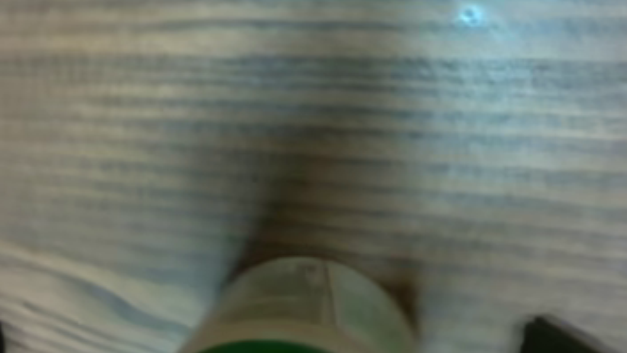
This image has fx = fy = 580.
How far do you reckon the surface at [581, 135] is from the surface at [556, 110]? Use millimetres. Digits only. -> 10
Find the depth of the surface at [581, 135]. Use millimetres. Digits only. -> 169
Are the camera and the surface at [556, 110] separated by more than 80 mm? -> yes
Give the 3D distance separating the surface at [134, 107] and the surface at [157, 352]. Use millimetres. Digits only. -> 82
Tell me the distance from the viewpoint to the surface at [214, 215]. Use millimetres. Digits only. -> 184
i need the depth for the surface at [585, 185]
Use millimetres. Digits only. -> 171
what depth is the surface at [379, 137] at
Use millimetres. Digits only. -> 174
What's the straight distance from the surface at [214, 215] over to the surface at [379, 137]? Use millimetres. Digits only. -> 57
